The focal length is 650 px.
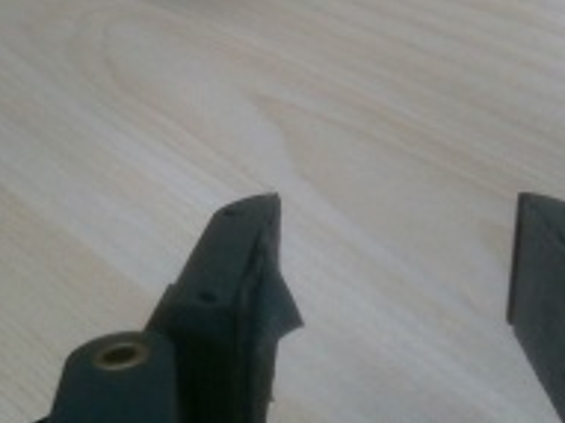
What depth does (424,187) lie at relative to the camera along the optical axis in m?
0.176

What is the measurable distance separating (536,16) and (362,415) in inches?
5.41

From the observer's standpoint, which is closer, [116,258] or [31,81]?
[116,258]

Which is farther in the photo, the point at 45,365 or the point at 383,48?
the point at 383,48

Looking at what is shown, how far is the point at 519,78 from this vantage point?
18.9cm

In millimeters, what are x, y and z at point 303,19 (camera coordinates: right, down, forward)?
(8, -66, 221)

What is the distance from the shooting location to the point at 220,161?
0.196 m

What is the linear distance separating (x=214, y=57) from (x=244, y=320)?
15.9 centimetres

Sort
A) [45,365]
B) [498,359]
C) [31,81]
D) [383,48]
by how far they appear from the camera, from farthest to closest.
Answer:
[31,81] > [383,48] > [45,365] > [498,359]

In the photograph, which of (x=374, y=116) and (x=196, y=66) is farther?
(x=196, y=66)

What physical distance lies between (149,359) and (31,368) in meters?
0.121

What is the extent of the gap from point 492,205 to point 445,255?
0.020 metres

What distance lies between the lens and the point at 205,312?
2.83 inches

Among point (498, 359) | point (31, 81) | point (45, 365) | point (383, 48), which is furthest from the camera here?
point (31, 81)

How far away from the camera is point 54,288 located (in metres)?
0.186

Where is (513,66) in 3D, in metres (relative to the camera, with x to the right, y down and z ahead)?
(0.071, -0.045, 0.191)

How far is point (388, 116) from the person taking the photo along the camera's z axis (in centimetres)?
19.2

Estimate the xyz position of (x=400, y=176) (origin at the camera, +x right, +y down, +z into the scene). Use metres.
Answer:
(0.034, -0.010, 0.180)

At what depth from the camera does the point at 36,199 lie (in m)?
0.203

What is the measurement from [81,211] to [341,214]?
0.079m

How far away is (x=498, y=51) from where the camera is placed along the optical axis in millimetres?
196

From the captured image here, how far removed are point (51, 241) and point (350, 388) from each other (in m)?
0.099

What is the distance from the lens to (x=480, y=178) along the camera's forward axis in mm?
174
